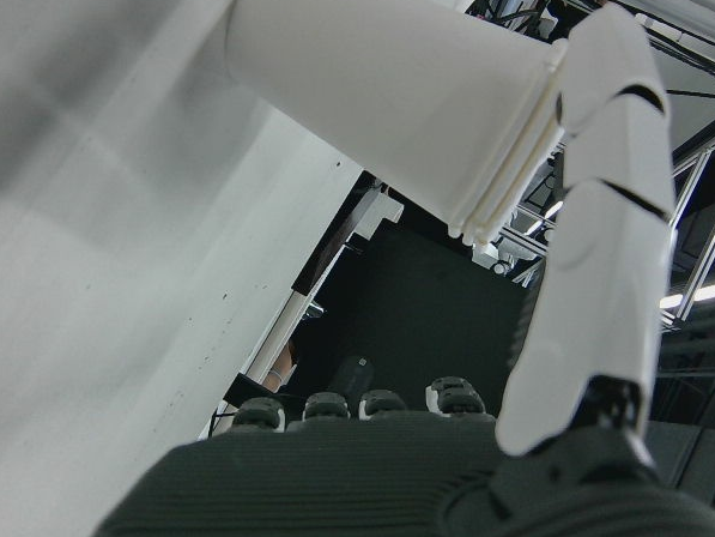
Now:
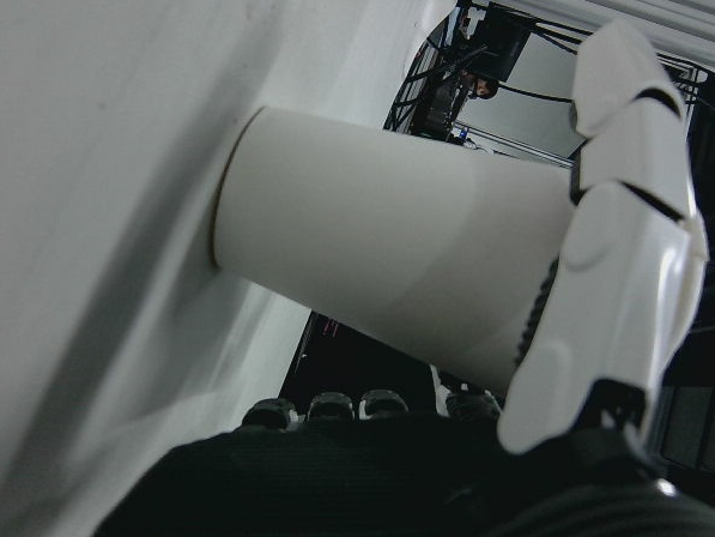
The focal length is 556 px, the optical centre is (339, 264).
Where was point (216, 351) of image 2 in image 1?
[223, 173]
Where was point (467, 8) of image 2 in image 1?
out of view
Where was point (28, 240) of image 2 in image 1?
out of view
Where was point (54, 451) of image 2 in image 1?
[80, 130]
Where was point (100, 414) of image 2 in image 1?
[117, 132]
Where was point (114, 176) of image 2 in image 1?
out of view
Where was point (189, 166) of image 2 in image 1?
out of view
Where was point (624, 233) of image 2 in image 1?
moved
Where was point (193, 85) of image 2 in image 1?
out of view
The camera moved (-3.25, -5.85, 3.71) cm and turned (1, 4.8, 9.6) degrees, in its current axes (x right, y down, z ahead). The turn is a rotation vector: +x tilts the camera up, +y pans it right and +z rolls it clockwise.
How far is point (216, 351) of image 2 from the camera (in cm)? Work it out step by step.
Match in image 1: (223, 173)
Lens distortion: small
Without the rotation = (223, 173) rotated by (-1, -4.8, -9.6) degrees = (161, 206)
Disparity in y = 206 − 351 = -145 px
Pixels from centre = 206 − 264 = -58 px
Depth = (focal length × move down − pixels from centre × move ahead) ÷ disparity = (556 × (-5.85) − (-58) × 3.71) ÷ (-145) = (-3252.6 − (-215.18)) ÷ (-145) = -3037.42 ÷ (-145) = 20.9 cm
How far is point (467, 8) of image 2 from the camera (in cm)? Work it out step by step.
Match in image 1: out of view, so can't triangulate
Estimated depth ≈ 59.4 cm
